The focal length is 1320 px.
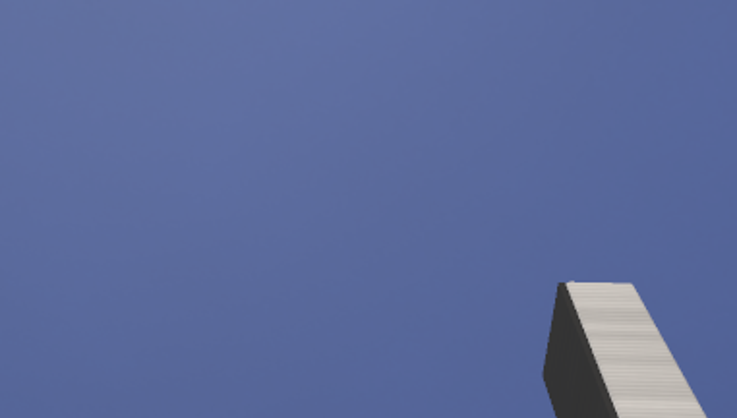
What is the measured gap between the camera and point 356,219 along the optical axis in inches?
6.79

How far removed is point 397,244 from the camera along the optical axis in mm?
174

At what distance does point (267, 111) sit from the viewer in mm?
166

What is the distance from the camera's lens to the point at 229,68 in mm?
164

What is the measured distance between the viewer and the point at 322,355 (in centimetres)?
18.3

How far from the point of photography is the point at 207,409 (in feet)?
0.62

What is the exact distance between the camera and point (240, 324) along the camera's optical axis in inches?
7.18

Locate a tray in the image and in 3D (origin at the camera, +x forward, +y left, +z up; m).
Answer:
[246, 66], at (0.164, 0.015, 0.018)

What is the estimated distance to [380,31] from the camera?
0.524 ft
